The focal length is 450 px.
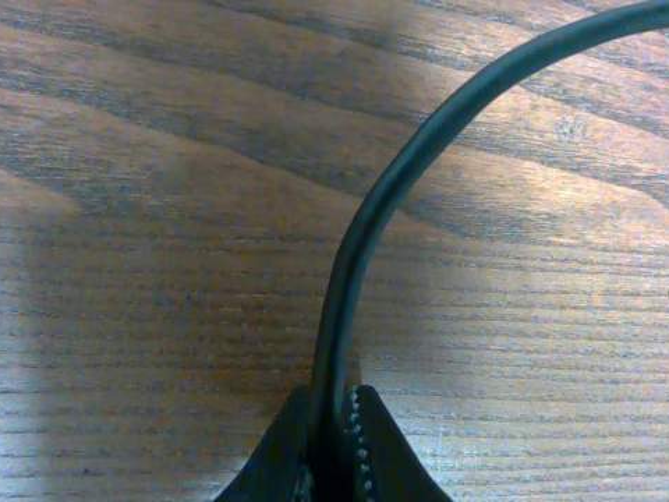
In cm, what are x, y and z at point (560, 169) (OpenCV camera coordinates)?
(5.5, -2.0, 10.9)

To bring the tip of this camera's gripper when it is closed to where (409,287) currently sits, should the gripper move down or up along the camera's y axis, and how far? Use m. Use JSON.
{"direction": "up", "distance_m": 0.026}

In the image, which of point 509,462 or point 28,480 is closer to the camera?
point 28,480

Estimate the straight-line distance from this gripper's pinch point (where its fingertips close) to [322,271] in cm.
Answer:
3.0

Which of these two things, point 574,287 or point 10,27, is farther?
point 574,287

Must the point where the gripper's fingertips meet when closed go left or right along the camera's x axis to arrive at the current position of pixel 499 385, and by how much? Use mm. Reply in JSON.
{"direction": "right", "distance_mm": 41}

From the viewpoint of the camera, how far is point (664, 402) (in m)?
0.118

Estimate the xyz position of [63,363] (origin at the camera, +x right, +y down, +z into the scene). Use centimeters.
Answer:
(-5.3, 2.2, 8.8)

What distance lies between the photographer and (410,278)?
10.2 cm

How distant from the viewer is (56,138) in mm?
86

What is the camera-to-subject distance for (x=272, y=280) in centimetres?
9.6

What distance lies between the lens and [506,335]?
0.353 ft

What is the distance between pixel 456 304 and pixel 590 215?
0.041 metres

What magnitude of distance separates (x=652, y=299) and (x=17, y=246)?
0.481 feet

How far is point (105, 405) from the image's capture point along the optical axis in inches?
3.56

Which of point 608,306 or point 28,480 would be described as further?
point 608,306

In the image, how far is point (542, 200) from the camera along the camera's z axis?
0.354 ft

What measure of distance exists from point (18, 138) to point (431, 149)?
8.3 cm

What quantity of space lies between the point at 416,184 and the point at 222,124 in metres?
0.043

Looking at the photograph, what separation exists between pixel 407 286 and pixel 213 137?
52mm

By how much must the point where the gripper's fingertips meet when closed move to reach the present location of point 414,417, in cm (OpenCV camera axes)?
(1.9, 0.4, 0.9)

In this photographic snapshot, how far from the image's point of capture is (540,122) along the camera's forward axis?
0.107m

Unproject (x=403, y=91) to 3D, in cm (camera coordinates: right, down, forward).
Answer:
(1.5, -3.5, 10.0)

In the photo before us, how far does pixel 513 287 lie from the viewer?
0.353 feet

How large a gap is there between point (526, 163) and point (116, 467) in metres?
0.112
